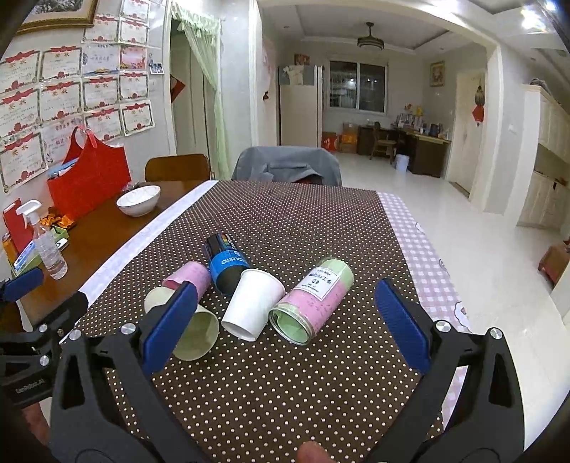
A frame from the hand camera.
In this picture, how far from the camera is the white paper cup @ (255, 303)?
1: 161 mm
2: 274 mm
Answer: 2
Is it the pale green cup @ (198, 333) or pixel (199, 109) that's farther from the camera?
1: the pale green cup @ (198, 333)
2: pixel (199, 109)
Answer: 2
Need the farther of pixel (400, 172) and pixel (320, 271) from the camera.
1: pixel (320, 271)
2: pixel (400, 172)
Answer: 2
